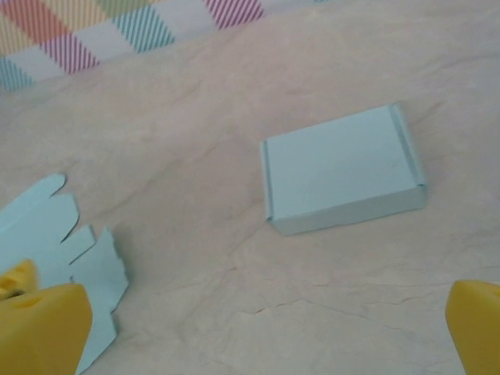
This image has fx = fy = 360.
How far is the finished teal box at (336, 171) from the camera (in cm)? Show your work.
Actual size ≈ 15.3 cm
Edges: (265, 187), (416, 154)
Size in the image = √((416 - 265)² + (187 - 154)²) = 155 px
Distance = focal length · actual size / size in the image = 360 · 15.3 / 155 = 35.5 cm
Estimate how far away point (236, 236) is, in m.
0.41
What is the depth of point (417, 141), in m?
0.39
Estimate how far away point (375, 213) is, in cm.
35.6
